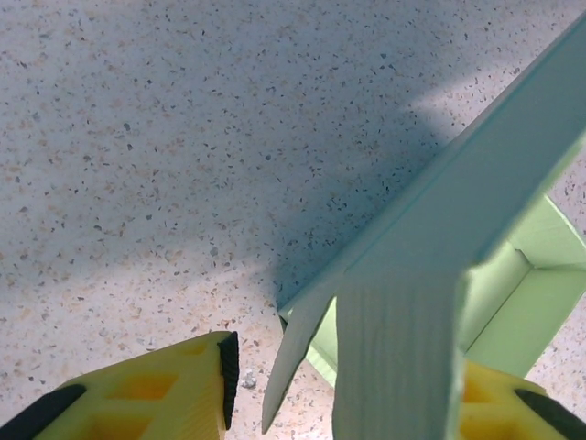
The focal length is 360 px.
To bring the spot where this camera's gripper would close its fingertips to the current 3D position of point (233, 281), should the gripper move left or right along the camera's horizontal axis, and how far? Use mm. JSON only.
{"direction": "left", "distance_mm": 34}

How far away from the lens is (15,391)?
165 millimetres

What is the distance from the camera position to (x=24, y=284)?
6.80 inches

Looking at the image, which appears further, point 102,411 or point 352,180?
point 352,180

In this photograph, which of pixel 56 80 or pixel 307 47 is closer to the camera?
pixel 56 80

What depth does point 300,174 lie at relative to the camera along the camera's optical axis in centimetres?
21.3

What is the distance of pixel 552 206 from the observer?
7.81 inches

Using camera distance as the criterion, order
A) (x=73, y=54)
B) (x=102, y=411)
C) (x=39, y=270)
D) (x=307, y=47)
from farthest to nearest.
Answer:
(x=307, y=47)
(x=73, y=54)
(x=39, y=270)
(x=102, y=411)

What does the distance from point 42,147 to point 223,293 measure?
122 millimetres

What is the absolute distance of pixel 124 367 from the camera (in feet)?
0.230

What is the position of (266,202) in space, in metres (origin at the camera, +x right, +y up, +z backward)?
(-0.015, 0.010, -0.206)

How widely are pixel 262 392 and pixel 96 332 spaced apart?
90mm

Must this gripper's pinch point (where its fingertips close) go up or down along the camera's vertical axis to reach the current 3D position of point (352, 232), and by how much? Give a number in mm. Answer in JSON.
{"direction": "up", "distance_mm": 27}

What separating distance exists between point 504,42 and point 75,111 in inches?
11.67

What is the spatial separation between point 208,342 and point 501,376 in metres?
0.061

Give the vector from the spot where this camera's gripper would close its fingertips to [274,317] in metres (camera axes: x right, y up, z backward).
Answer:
(-0.012, -0.020, -0.104)

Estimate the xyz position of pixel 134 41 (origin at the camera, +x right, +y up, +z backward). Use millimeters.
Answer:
(-92, 103, -204)

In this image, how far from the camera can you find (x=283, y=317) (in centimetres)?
19.7

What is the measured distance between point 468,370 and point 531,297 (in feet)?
0.624

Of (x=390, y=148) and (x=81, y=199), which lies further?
(x=390, y=148)

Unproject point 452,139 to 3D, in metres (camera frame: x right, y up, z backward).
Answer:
(0.108, 0.054, -0.240)

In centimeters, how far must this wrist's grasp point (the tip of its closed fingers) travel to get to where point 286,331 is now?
9.6

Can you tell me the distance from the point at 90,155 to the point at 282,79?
0.119 meters

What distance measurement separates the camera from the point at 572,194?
0.257 m

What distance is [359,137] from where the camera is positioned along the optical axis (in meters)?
0.226

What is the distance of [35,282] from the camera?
0.174 m

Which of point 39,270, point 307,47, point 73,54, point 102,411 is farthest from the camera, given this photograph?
point 307,47
